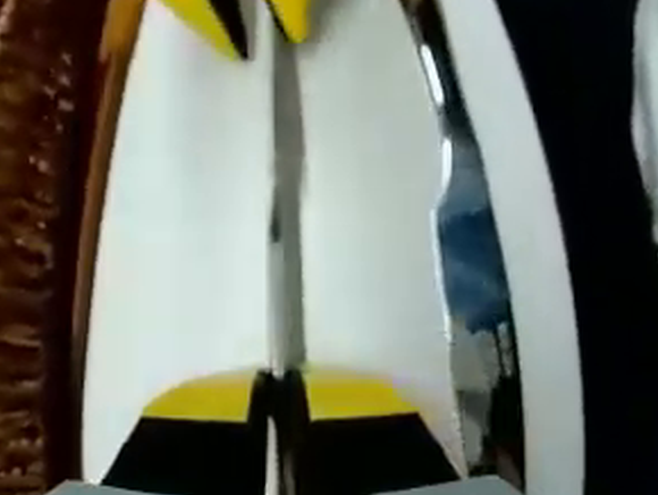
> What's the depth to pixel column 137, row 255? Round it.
14cm.
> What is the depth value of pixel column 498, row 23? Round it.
15cm.
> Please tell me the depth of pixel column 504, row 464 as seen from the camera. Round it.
12cm.
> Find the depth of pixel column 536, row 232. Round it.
13cm.
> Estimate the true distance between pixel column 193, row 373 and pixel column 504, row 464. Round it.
9cm.
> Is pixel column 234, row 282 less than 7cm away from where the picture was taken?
No.
